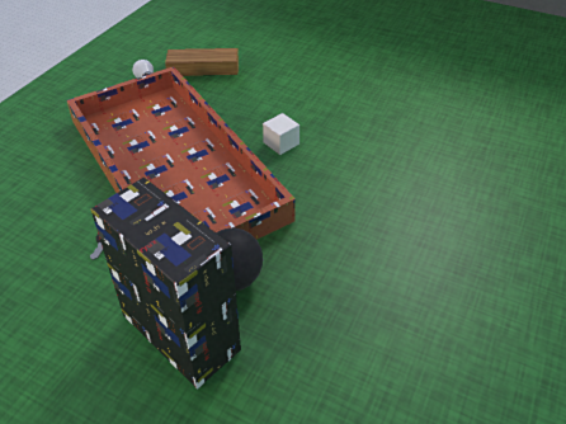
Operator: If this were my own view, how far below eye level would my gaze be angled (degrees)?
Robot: 46 degrees
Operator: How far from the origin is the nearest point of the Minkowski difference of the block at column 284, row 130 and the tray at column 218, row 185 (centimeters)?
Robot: 3.8 cm
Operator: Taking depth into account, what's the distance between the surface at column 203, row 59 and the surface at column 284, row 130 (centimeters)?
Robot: 19.6 cm
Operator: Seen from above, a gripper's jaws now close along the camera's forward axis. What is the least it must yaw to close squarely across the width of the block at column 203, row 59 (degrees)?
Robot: 2 degrees
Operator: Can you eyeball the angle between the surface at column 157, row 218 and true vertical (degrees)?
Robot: 90 degrees
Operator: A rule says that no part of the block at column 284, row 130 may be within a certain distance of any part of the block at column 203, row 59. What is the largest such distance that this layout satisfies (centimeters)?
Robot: 14.0 cm
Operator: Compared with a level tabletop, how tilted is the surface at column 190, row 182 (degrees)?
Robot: 0 degrees
